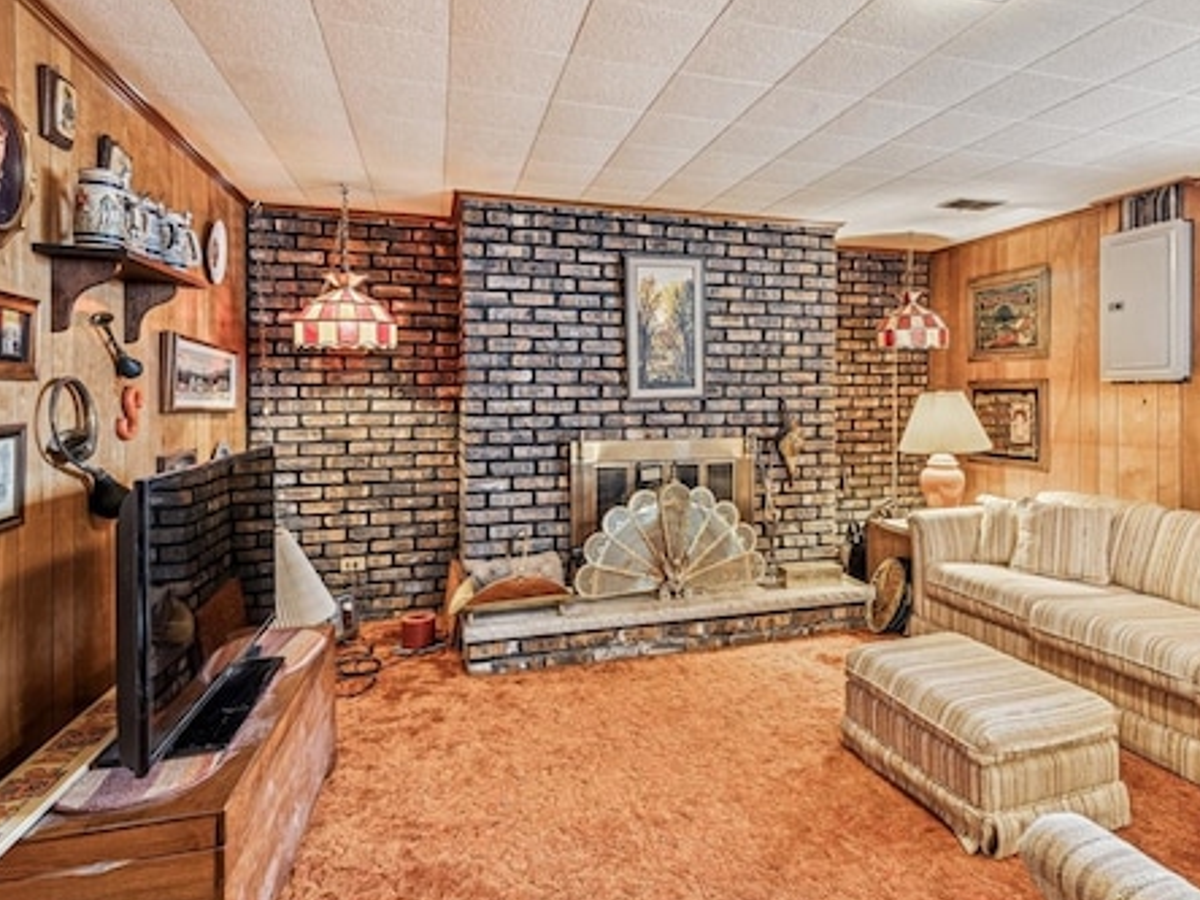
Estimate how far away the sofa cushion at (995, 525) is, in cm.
377.3
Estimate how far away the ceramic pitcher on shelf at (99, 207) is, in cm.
187.3
